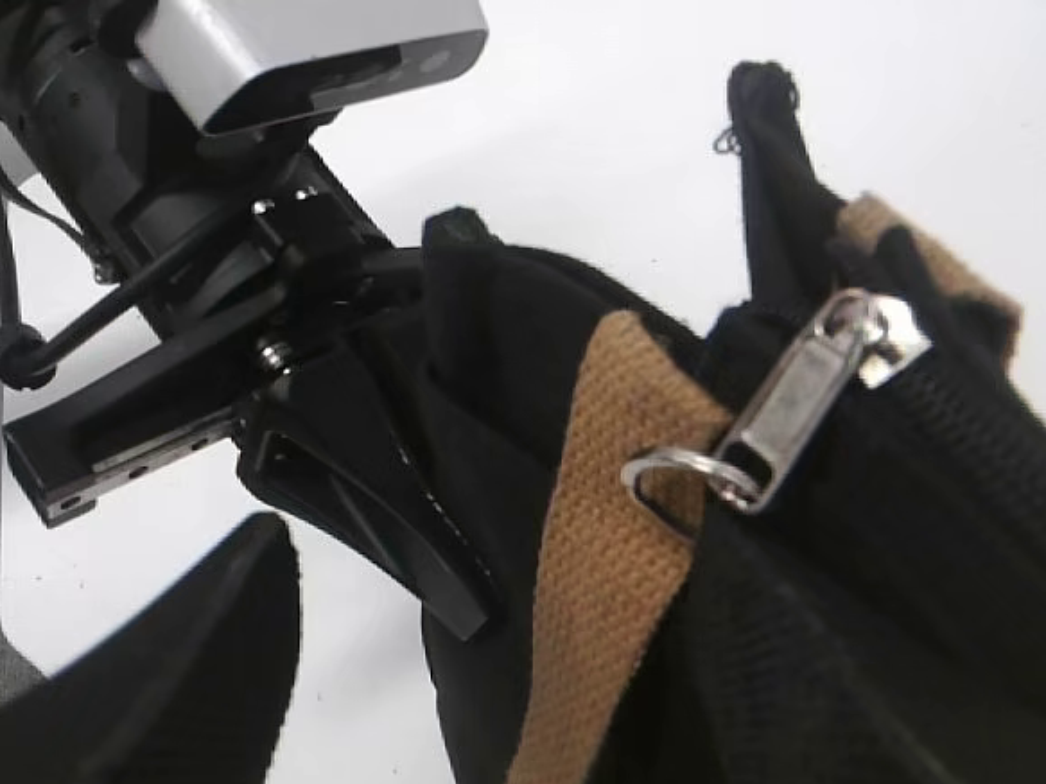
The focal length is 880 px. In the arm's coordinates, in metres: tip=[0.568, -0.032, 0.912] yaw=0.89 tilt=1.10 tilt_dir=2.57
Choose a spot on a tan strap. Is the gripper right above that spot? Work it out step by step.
Tan strap: pixel (605, 537)
Where the gripper would land: (561, 711)
Gap right in the picture ~ 0.013 m
Gap up in the picture ~ 0.020 m
Picture right, in the arm's axes = (cos(yaw), sin(yaw)) = (cos(0.89), sin(0.89)) = (0.629, 0.777)
Picture up, in the arm's axes = (-sin(yaw), cos(yaw)) = (-0.777, 0.629)
Move = gap right * picture right + gap up * picture up = 0.013 * (0.629, 0.777) + 0.020 * (-0.777, 0.629) = (-0.007, 0.023) m
Goal = tip + move = (0.568, -0.032) + (-0.007, 0.023) = (0.561, -0.009) m
Distance to move = sqrt((-0.007)**2 + 0.023**2) = 0.024 m
Lined up (within 0.02 m)? 0.024 >= 0.02, so no
